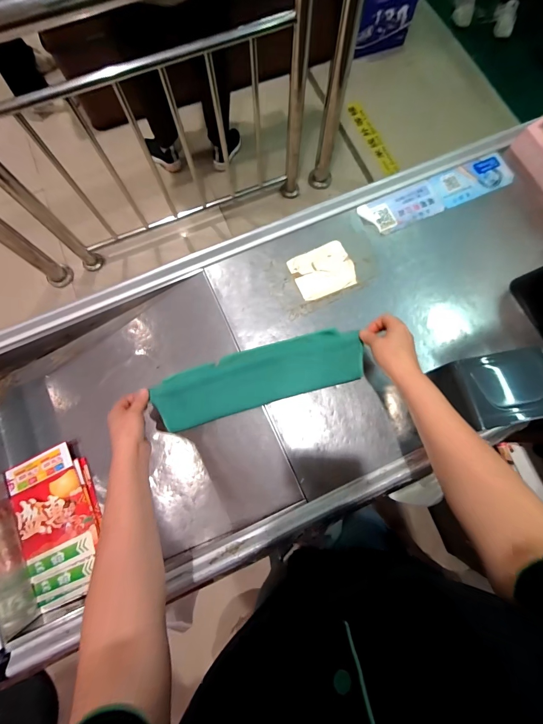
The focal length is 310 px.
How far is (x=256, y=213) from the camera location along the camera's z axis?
1.569 m

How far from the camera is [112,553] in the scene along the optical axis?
35.4cm

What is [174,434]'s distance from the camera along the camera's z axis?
1.849 feet

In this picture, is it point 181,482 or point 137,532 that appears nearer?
point 137,532

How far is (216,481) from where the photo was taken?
22.20 inches

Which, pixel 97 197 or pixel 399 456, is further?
pixel 97 197

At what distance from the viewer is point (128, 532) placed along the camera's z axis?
372mm

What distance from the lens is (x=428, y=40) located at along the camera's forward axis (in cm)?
169.0

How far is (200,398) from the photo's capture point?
55.9cm

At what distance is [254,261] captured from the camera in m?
0.610

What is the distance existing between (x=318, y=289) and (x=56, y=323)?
0.503m

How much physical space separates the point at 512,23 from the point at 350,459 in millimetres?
2738

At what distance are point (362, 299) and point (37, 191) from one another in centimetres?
182.9

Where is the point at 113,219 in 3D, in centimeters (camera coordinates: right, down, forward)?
(-70.1, -63.1, 138.5)

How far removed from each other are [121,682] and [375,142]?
2.077 m

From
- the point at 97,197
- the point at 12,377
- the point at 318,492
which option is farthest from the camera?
the point at 97,197

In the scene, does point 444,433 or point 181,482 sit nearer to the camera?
point 444,433

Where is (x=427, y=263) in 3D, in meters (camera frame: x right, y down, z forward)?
(0.307, -0.195, 0.617)

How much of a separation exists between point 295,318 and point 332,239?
0.601 feet

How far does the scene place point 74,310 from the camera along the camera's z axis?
596 mm

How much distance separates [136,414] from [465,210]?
72.9 cm

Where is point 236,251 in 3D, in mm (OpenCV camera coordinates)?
(-69, -217, 615)

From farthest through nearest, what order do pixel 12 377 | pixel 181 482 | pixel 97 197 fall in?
pixel 97 197 → pixel 12 377 → pixel 181 482
